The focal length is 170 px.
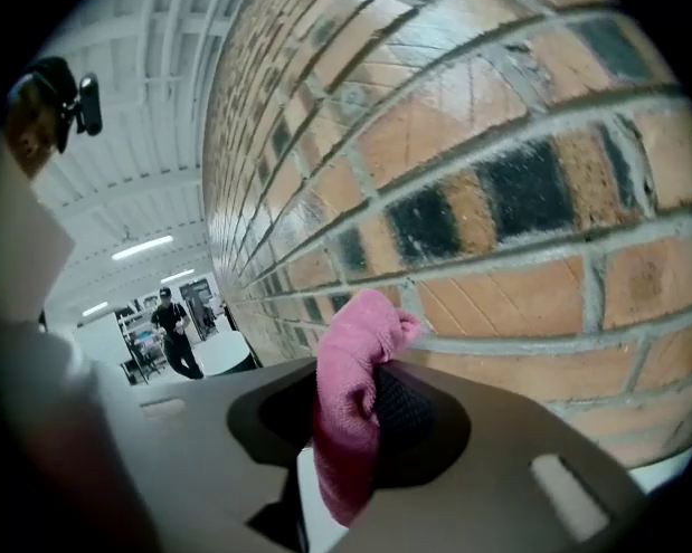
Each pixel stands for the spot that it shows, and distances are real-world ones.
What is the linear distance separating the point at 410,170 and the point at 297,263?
19.4 centimetres

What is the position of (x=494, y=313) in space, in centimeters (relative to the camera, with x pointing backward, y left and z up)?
(-8.5, -9.4, -2.4)

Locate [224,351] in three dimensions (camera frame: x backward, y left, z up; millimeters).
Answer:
(-1761, 1518, -931)

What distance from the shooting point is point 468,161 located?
7.0 centimetres

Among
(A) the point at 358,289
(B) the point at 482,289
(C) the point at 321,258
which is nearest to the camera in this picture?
(B) the point at 482,289

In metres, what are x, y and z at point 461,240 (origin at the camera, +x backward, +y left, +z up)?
(-0.090, -0.070, 0.022)

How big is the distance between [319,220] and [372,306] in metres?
0.12

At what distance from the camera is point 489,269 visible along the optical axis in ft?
0.27

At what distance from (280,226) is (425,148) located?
22.7 cm

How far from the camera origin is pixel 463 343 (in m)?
0.11

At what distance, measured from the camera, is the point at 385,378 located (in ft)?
0.27

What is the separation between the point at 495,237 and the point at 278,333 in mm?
545

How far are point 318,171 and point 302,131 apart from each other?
58 millimetres

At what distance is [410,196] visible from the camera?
10.3 cm

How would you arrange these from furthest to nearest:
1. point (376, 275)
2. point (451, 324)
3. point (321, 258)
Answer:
point (321, 258), point (376, 275), point (451, 324)

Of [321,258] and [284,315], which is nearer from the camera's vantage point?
[321,258]

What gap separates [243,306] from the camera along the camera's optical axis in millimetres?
985

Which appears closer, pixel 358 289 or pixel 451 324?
pixel 451 324

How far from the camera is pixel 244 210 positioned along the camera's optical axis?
374mm

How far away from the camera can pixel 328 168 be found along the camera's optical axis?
0.14 m

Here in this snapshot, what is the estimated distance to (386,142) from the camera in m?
0.10

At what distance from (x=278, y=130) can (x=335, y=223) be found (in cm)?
16.9

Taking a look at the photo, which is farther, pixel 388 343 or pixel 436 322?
pixel 436 322
